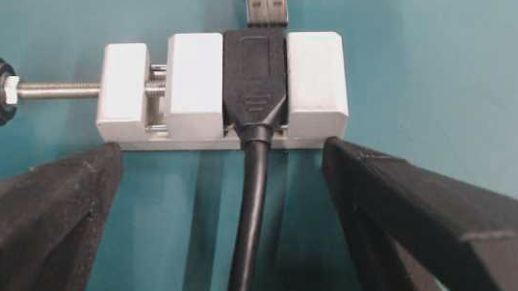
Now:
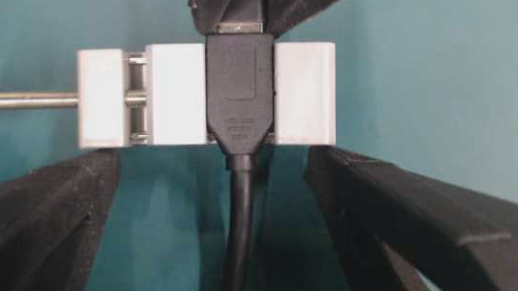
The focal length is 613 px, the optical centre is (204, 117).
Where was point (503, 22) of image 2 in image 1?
out of view
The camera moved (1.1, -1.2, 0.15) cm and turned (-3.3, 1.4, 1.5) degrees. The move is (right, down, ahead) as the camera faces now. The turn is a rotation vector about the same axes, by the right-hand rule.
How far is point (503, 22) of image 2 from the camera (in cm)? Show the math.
Same point in image 1: out of view, so can't triangulate
Depth ~ 20.5 cm
